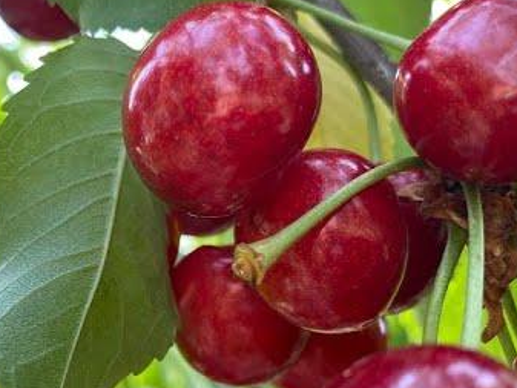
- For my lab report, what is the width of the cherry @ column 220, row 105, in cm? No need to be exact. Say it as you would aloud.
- two centimetres
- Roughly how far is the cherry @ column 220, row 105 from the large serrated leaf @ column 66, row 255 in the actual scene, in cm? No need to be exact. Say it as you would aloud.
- three centimetres
